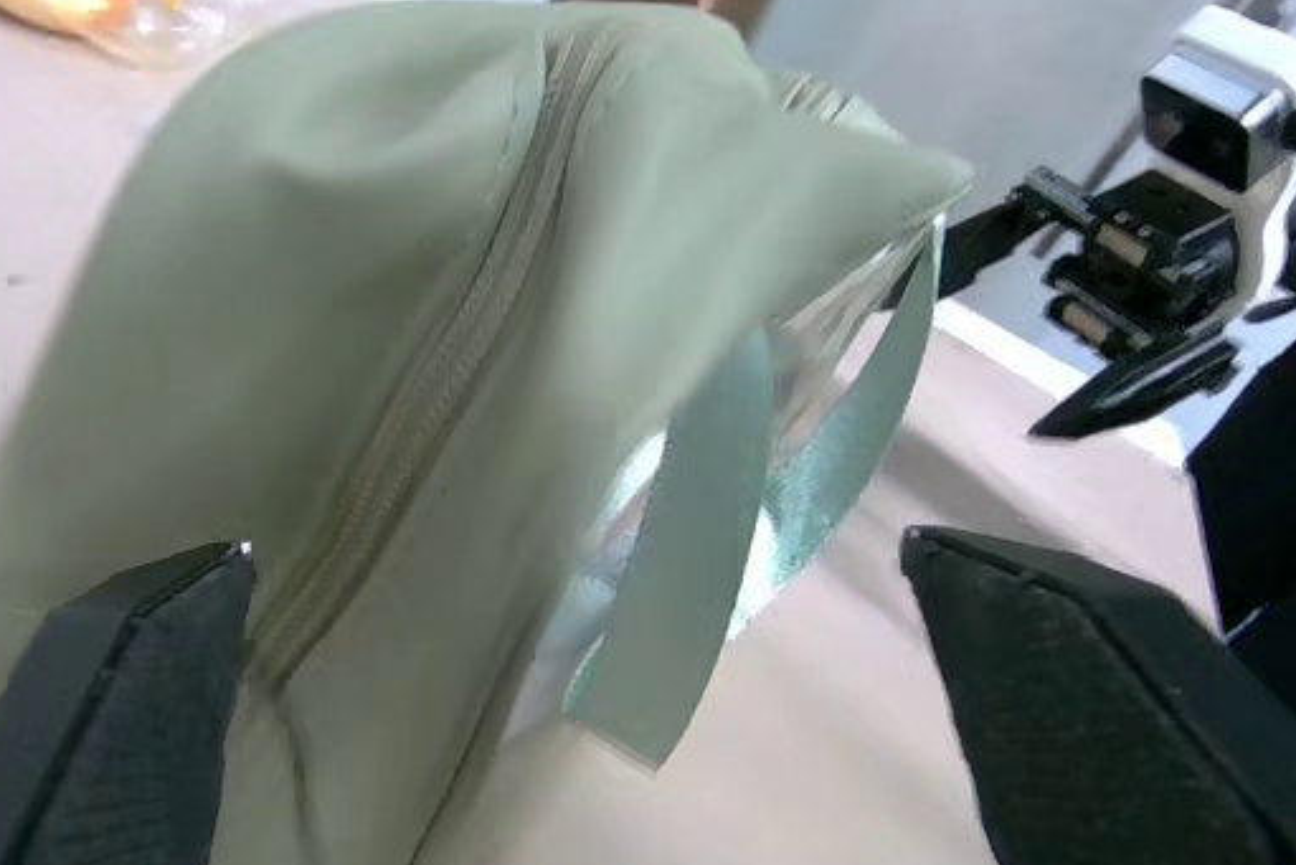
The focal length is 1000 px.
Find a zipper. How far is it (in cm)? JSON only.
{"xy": [412, 427], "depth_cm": 11.9}
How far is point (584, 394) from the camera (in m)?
0.106
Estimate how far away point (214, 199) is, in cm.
11.2
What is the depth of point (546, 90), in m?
0.116
